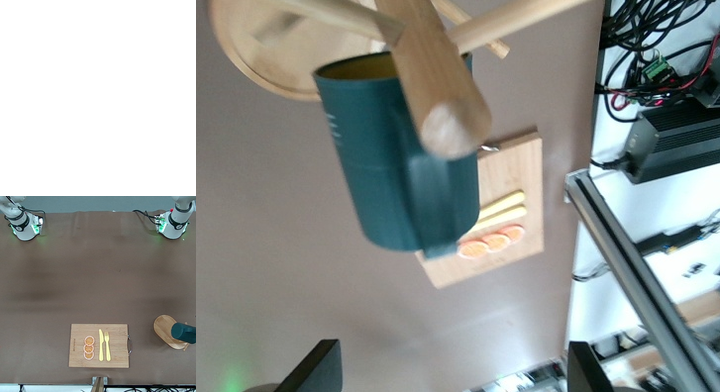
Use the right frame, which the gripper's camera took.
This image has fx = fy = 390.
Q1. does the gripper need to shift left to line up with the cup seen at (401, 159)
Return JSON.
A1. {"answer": true}

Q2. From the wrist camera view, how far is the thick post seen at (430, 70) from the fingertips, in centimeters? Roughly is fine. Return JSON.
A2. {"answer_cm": 12}

